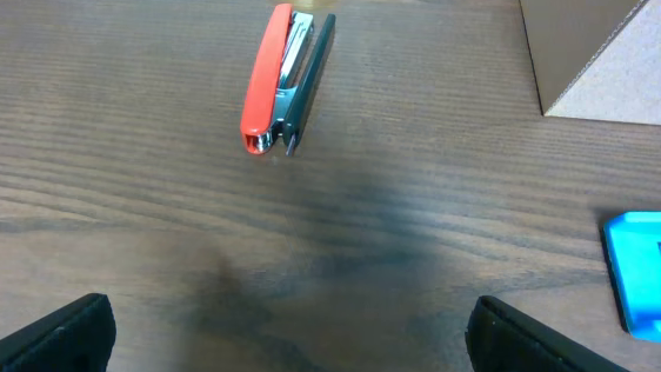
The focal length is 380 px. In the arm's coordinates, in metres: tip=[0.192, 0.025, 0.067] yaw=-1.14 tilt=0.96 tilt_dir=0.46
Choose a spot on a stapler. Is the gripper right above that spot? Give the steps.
Stapler: pixel (278, 101)
Where the gripper would land: (293, 347)
Gap right in the picture ≈ -0.008 m
Gap up in the picture ≈ 0.119 m
Picture right, in the arm's axes = (cos(yaw), sin(yaw)) = (cos(-1.14), sin(-1.14)) = (0.418, -0.909)
Picture up, in the arm's axes = (-sin(yaw), cos(yaw)) = (0.909, 0.418)
Move = gap right × picture right + gap up × picture up = -0.008 × (0.418, -0.909) + 0.119 × (0.909, 0.418) = (0.105, 0.057) m
Goal = tip + move = (0.192, 0.025) + (0.105, 0.057) = (0.297, 0.082) m
Length of the move = √(0.105² + 0.057²) = 0.119 m
Lined up (within 0.02 m)? 0.119 ≥ 0.02, so no
